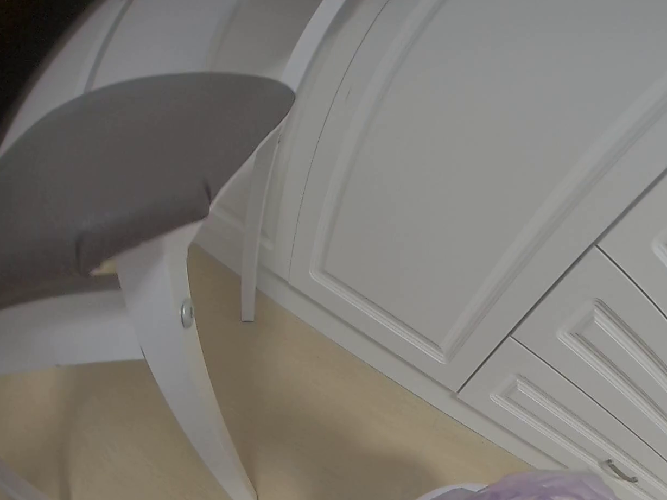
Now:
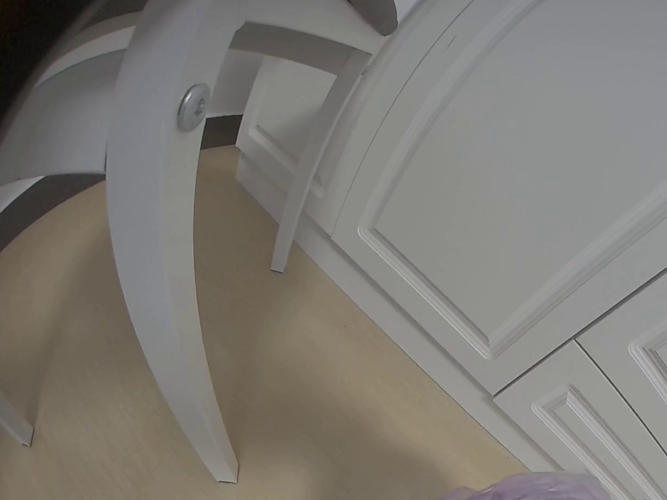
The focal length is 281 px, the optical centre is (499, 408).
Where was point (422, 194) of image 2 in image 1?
[357, 235]
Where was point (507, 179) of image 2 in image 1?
[424, 212]
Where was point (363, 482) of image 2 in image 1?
[360, 487]
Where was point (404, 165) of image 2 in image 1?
[336, 213]
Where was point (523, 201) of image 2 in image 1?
[441, 229]
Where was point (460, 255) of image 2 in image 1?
[400, 282]
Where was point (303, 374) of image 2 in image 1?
[292, 408]
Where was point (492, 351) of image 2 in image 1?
[446, 356]
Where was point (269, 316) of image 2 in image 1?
[251, 364]
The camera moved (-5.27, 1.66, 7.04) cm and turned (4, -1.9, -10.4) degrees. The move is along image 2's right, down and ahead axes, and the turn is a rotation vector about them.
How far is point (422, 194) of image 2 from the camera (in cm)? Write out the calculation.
In image 1: (357, 235)
Lens distortion: too large to triangulate
Depth by eye: about 31.3 cm
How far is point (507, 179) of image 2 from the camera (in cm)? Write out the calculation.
In image 1: (424, 212)
Lens distortion: too large to triangulate
Depth by eye: about 27.2 cm
